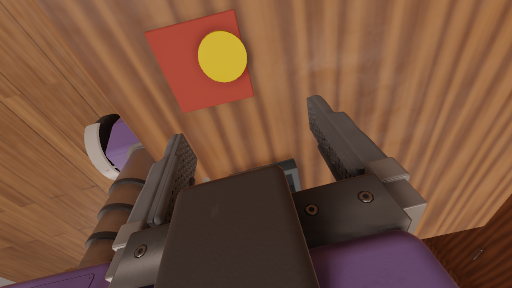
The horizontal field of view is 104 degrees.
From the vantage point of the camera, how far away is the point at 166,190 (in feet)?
0.355

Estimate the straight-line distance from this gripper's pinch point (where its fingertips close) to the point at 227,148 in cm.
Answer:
20.3

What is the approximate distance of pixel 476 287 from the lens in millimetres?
1545

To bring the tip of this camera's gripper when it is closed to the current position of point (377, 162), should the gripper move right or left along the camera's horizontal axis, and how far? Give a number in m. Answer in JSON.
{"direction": "right", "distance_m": 0.057}

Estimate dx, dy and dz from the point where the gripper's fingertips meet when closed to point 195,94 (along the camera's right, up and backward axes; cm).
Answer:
(-7.9, 5.9, -12.8)

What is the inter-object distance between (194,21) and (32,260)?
9.884 ft

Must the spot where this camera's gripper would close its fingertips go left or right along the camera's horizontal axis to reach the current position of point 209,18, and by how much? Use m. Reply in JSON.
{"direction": "left", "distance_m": 0.047}

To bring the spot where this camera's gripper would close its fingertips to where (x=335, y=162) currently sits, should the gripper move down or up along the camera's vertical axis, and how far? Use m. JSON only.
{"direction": "down", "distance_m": 0.021}

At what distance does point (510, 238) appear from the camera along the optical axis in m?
1.202

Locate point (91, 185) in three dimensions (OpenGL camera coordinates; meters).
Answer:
(-1.181, -0.298, -1.450)

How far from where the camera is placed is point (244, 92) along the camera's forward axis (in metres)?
0.290

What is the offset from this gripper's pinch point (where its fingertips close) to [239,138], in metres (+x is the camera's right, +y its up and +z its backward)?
(-0.022, -0.001, -0.187)

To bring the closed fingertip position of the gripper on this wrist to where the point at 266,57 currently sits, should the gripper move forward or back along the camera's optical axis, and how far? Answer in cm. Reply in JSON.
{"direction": "forward", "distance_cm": 11.1}

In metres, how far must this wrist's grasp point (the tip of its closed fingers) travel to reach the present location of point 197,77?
0.156

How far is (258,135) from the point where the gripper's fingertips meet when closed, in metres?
0.187

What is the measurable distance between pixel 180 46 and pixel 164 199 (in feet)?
0.692

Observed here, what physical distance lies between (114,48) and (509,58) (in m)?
0.556

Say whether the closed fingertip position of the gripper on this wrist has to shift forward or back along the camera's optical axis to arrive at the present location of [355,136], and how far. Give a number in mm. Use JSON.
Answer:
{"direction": "back", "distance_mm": 57}

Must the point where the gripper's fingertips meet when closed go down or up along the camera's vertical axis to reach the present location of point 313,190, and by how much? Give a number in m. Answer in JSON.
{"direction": "down", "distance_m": 0.027}

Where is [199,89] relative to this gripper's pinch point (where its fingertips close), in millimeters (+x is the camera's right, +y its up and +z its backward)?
(-73, 65, -124)
